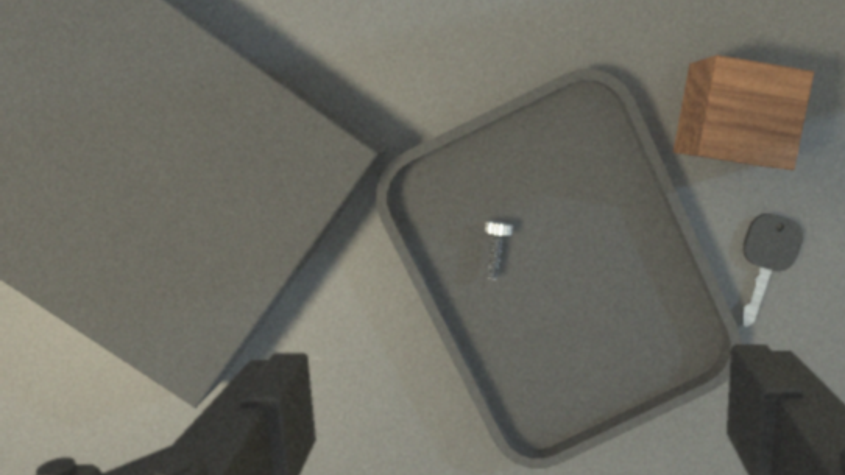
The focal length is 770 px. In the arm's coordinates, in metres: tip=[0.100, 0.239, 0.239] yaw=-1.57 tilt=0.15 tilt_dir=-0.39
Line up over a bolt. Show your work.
Bolt: at (496, 245)
Going straight down, the gripper lands at: (488, 234)
Error right in the image ≈ 0.003 m
Error up in the image ≈ -0.004 m
Image right, in the arm's axes = (cos(yaw), sin(yaw)) = (cos(-1.57), sin(-1.57)) = (0.001, -1.000)
Image up, in the arm's axes = (-sin(yaw), cos(yaw)) = (1.000, 0.001)
Move = error right · image right + error up · image up = 0.003 · (0.001, -1.000) + (-0.004) · (1.000, 0.001) = (-0.004, -0.003) m
New position = tip + move = (0.100, 0.239) + (-0.004, -0.003) = (0.096, 0.236) m
Length of the move = √((-0.004)² + (-0.003)²) = 0.005 m
Lined up to begin with (within 0.02 m)? 0.005 < 0.02, so yes
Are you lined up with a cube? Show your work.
Cube: at (744, 111)
Going straight down, the gripper lands at: (488, 234)
Error right in the image ≈ 0.103 m
Error up in the image ≈ 0.052 m
Image right, in the arm's axes = (cos(yaw), sin(yaw)) = (cos(-1.57), sin(-1.57)) = (0.001, -1.000)
Image up, in the arm's axes = (-sin(yaw), cos(yaw)) = (1.000, 0.001)
Move = error right · image right + error up · image up = 0.103 · (0.001, -1.000) + 0.052 · (1.000, 0.001) = (0.052, -0.103) m
New position = tip + move = (0.100, 0.239) + (0.052, -0.103) = (0.152, 0.136) m
Length of the move = √(0.052² + (-0.103)²) = 0.115 m
Lined up (within 0.02 m)? 0.115 ≥ 0.02, so no
